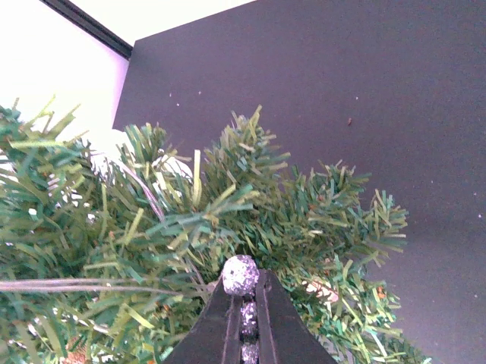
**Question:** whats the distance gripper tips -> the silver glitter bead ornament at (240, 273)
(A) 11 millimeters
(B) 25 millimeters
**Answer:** (B) 25 millimeters

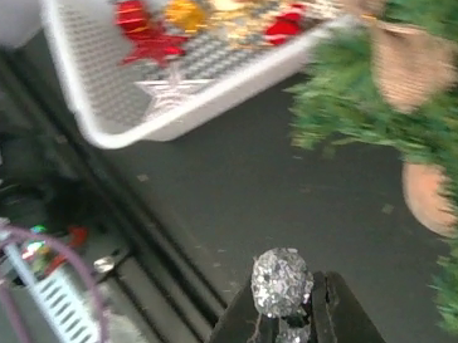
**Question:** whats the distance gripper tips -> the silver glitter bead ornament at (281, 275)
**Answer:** 26 millimeters

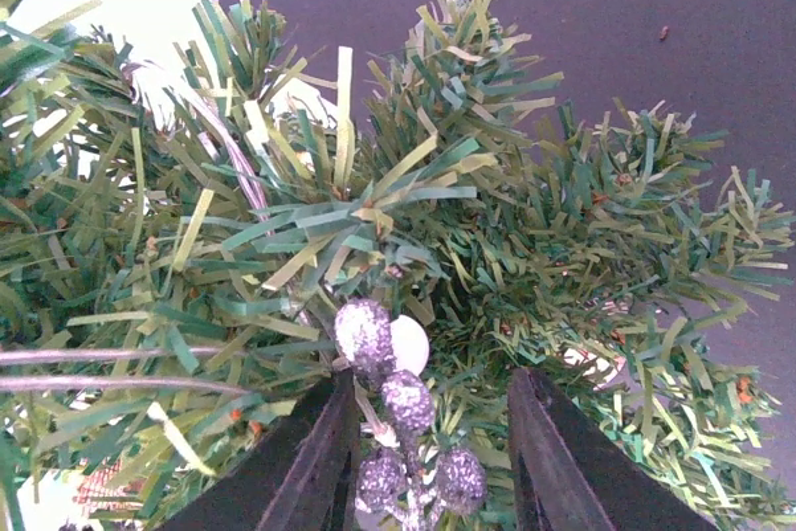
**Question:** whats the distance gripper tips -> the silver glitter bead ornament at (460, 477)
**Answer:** 14 millimeters

